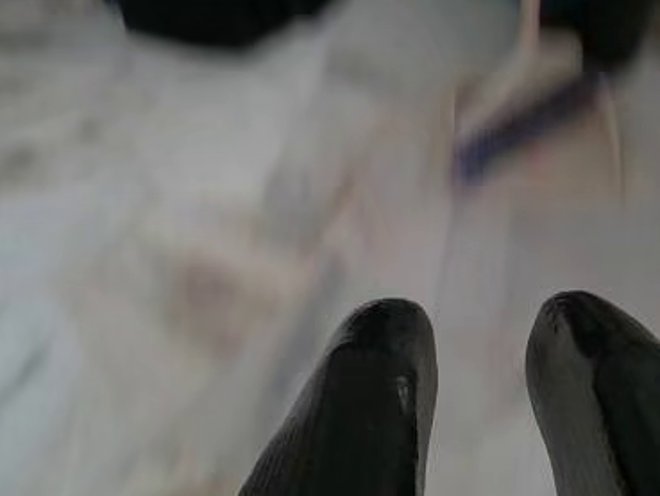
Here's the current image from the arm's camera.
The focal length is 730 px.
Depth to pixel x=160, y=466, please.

90.4 cm

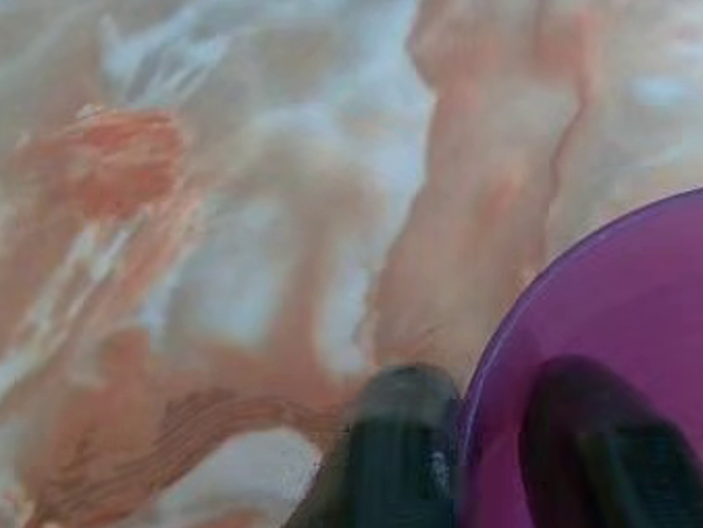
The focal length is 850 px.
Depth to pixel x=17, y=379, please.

19.9 cm

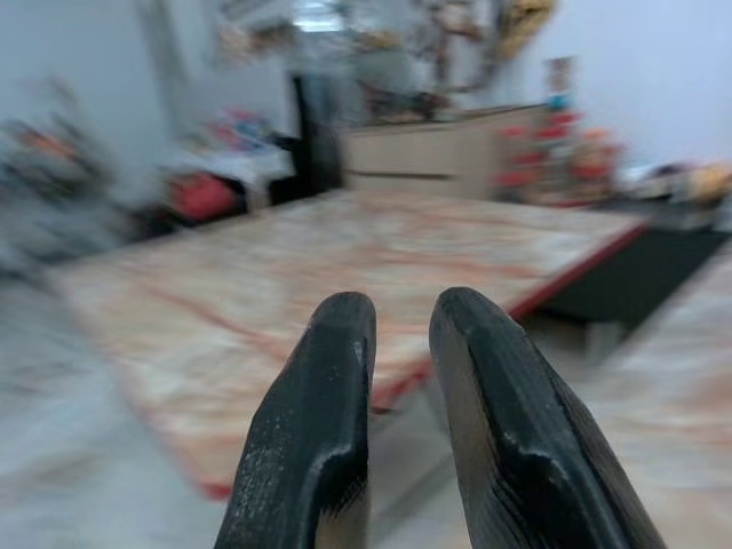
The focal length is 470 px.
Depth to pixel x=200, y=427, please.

42.9 cm

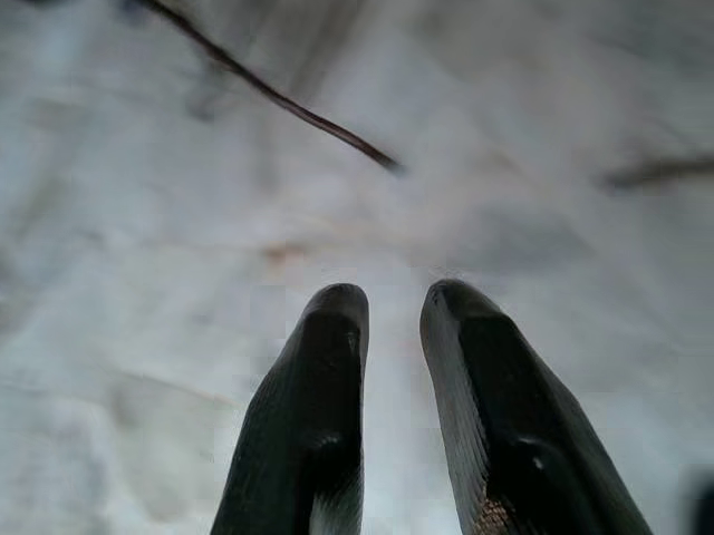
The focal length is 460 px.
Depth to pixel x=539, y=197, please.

82.0 cm

